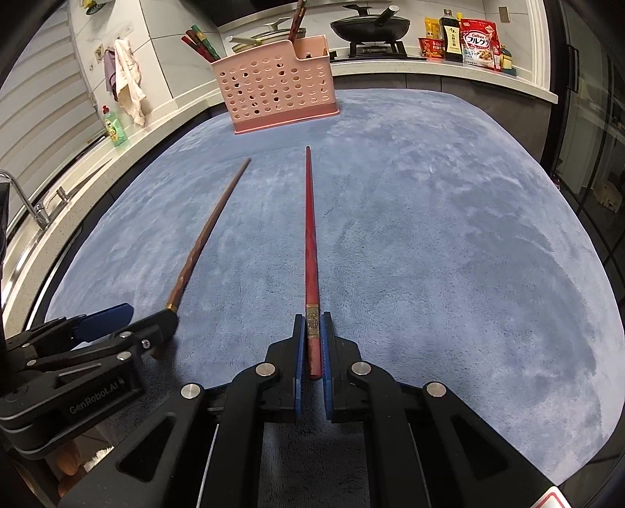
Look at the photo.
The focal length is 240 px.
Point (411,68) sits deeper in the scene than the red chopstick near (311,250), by 35 centimetres.
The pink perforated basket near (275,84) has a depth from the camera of 30 centimetres.
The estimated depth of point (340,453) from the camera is 8 centimetres.
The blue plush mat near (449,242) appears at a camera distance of 14 centimetres.
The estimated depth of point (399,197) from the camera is 18 centimetres.
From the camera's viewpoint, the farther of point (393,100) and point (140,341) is point (393,100).
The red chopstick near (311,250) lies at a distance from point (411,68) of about 74 centimetres.
